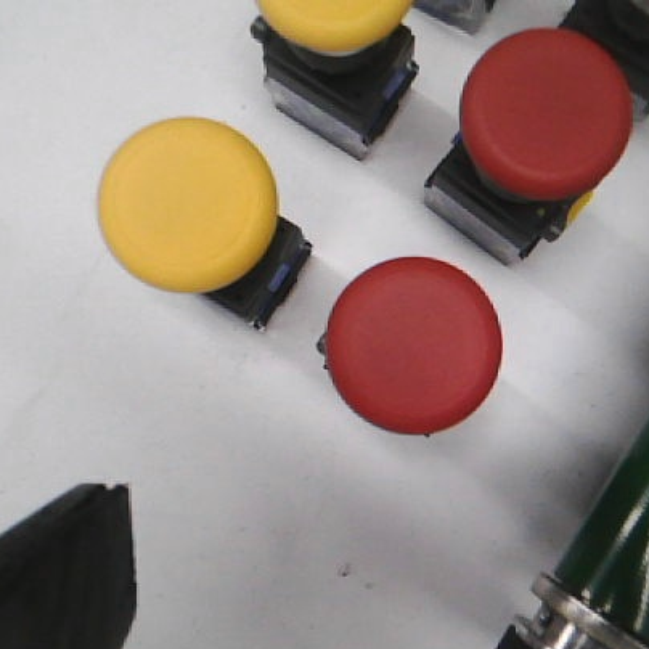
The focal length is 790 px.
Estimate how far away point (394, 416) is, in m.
0.166
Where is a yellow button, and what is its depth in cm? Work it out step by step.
Pixel: (190, 191)
Edge pixels: (100, 204), (277, 204)
Size in the image = 277 - 100 = 177 px
Actual size ≈ 3.7 cm
Distance = focal length * actual size / size in the image = 790 * 3.7 / 177 = 16.5 cm
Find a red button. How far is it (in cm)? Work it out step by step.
Pixel: (415, 333)
Edge pixels: (326, 345), (502, 345)
Size in the image = 502 - 326 = 176 px
Actual size ≈ 3.7 cm
Distance = focal length * actual size / size in the image = 790 * 3.7 / 176 = 16.6 cm
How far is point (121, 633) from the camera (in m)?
0.100
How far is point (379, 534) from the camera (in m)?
0.237
